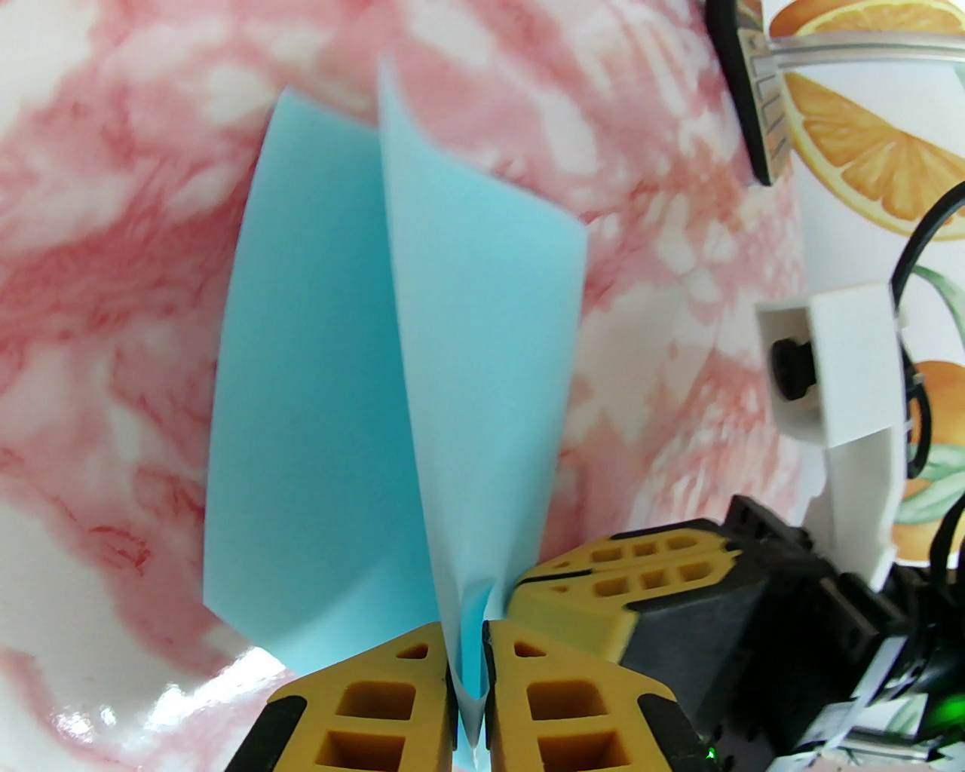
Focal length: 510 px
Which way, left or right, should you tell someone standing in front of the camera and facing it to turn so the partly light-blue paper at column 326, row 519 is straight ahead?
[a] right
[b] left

[a] right

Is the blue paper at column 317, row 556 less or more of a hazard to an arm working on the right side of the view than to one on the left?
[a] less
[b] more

[a] less

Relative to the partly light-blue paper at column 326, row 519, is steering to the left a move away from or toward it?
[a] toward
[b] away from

[a] toward

